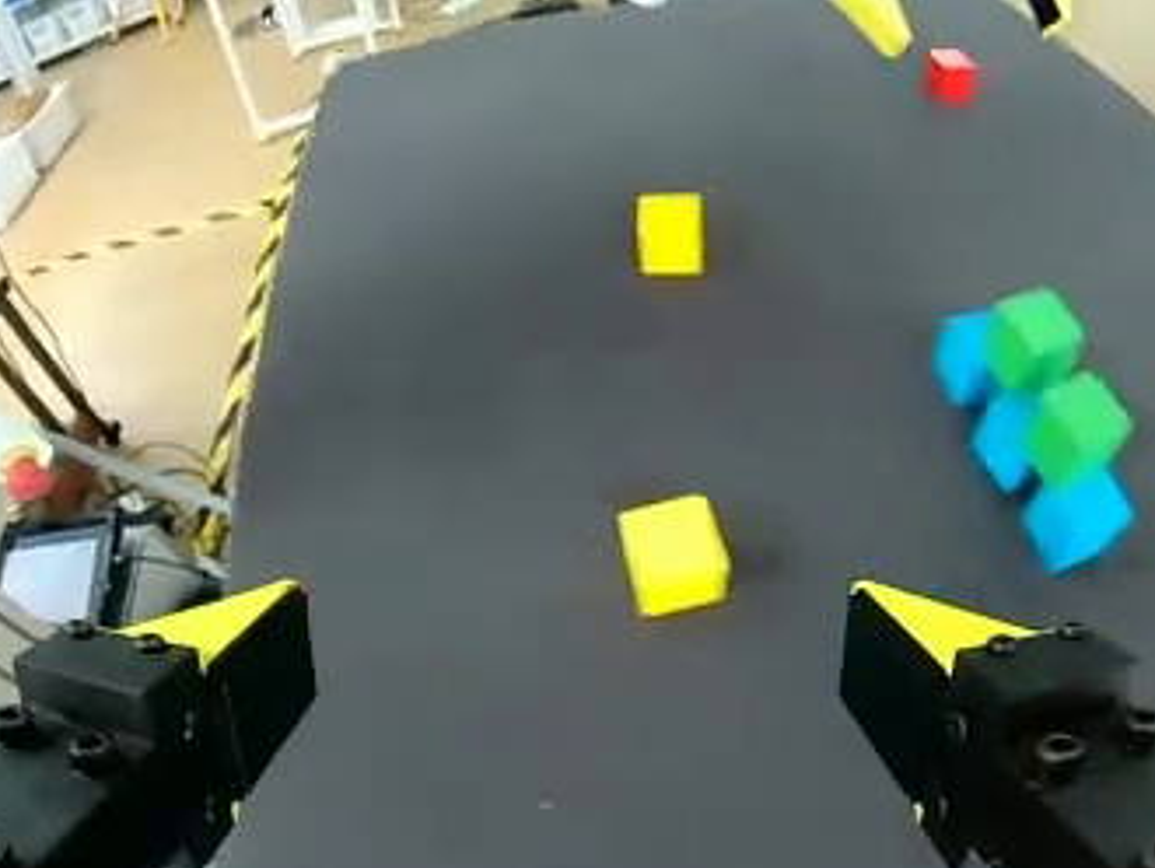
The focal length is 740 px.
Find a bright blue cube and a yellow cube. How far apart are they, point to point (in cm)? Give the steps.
Bright blue cube: pixel (1076, 519), depth ≈ 23.2 cm
Yellow cube: pixel (670, 544), depth ≈ 24.8 cm
Difference across the image ≈ 15.5 cm
Depth difference = 24.8 - 23.2 = 1.6 cm
Total distance = sqrt(difference across the image^2 + depth difference^2) = sqrt(15.5^2 + 1.6^2) = 15.6 cm
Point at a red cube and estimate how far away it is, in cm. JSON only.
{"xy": [950, 78], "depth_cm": 47.8}
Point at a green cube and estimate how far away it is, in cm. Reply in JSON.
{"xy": [1037, 344], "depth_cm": 25.4}
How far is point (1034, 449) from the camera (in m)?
0.249
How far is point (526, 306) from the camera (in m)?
0.382
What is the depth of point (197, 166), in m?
2.123
